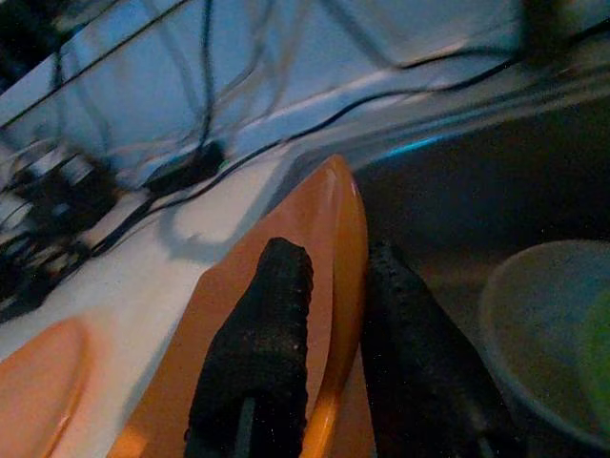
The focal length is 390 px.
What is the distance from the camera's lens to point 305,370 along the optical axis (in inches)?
2.43

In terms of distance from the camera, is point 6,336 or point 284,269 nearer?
point 284,269

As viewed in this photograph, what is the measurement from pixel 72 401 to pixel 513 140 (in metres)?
0.429

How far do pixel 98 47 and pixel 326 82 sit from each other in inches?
12.40

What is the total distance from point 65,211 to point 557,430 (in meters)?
0.708

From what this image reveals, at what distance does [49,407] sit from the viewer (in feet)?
1.048

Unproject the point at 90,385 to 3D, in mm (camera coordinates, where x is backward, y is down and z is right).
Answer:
(-318, 135, -180)

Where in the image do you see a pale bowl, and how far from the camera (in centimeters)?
(547, 323), 30.5 centimeters

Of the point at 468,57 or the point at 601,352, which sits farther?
the point at 468,57

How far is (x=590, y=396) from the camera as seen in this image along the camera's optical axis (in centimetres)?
25.6

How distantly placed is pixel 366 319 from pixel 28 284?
0.591 meters

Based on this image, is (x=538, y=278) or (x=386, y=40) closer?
(x=538, y=278)

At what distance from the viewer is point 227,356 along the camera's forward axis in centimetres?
6.1

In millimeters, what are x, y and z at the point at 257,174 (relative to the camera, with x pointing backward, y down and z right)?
(-486, -64, -59)

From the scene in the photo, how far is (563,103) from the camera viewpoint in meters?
0.302

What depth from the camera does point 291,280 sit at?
7.6cm

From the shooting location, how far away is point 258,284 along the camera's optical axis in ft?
0.244

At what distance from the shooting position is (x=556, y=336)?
0.971 feet
